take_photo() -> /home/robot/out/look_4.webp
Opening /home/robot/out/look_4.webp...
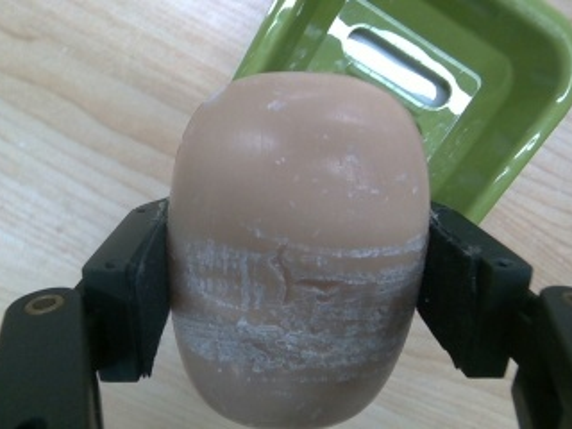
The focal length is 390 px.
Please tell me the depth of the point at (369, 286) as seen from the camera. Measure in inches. 3.0 inches.
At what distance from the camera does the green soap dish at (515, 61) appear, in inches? 5.0 inches.
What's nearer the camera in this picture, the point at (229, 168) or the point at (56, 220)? The point at (229, 168).
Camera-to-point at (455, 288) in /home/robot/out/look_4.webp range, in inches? 3.1 inches.
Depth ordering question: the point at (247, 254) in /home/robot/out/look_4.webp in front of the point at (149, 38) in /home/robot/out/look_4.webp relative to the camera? Yep.
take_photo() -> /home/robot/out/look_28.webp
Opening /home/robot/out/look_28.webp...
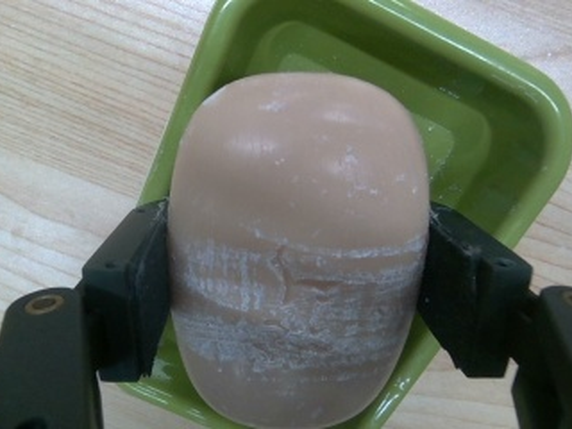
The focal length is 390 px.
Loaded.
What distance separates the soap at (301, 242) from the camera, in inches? 2.9 inches.
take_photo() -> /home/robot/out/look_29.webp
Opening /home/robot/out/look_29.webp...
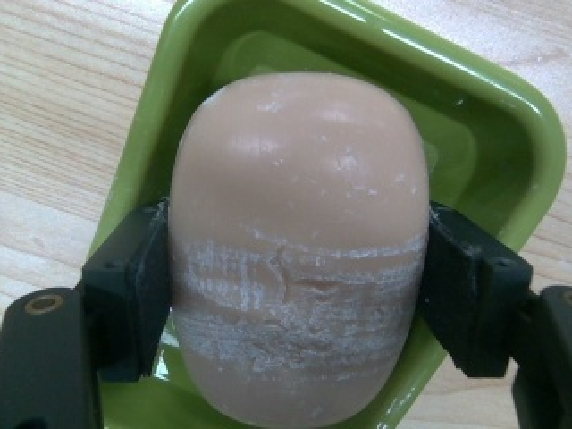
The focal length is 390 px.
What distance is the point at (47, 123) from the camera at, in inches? 4.5 inches.
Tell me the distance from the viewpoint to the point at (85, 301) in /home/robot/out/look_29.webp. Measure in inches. 2.6 inches.
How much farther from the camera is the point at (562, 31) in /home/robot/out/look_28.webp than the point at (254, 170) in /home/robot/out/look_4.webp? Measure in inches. 1.9 inches.
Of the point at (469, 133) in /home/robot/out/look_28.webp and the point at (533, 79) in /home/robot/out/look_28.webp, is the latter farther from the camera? Nope.
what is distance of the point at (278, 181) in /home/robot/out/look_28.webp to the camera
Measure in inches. 2.8 inches.
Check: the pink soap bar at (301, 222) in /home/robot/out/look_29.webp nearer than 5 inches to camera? Yep.
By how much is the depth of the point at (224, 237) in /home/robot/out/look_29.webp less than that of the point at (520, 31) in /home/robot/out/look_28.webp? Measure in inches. 1.8 inches.
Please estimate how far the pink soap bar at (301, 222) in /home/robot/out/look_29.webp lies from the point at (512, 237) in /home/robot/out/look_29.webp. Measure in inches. 1.9 inches.
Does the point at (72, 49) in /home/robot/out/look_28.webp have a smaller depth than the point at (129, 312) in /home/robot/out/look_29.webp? Nope.
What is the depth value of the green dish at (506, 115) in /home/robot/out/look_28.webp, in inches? 3.8 inches.
